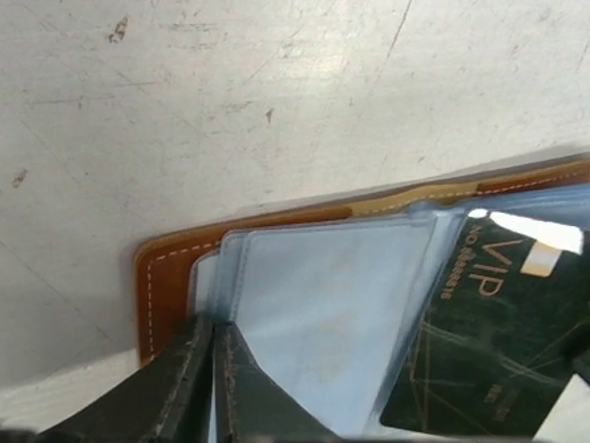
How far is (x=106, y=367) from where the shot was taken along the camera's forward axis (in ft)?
0.466

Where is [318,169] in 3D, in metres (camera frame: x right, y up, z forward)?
(0.005, 0.013, 0.145)

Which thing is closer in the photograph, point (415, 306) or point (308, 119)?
point (308, 119)

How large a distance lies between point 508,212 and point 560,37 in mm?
49

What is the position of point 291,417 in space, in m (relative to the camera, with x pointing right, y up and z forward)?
(-0.001, -0.028, 0.082)

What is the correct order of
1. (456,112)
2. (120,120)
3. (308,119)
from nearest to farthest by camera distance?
(120,120) < (308,119) < (456,112)

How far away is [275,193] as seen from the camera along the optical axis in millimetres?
142

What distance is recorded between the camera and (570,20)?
0.164 metres

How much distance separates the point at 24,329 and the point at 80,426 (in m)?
0.060

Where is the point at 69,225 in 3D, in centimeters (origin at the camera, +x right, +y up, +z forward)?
(-4.8, -0.1, 11.7)

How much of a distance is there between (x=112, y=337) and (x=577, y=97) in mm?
151

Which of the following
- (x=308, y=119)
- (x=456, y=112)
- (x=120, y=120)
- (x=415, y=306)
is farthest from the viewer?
(x=415, y=306)

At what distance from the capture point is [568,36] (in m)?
0.167

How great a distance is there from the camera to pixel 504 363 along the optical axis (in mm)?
187

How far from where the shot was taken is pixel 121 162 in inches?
4.59

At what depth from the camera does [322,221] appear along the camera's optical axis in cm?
15.3

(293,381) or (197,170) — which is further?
(293,381)

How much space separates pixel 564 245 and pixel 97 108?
13.3cm

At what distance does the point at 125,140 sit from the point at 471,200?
10.4 cm

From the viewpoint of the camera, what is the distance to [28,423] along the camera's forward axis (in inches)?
5.43

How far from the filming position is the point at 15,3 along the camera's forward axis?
0.093 m

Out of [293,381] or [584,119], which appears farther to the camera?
[584,119]
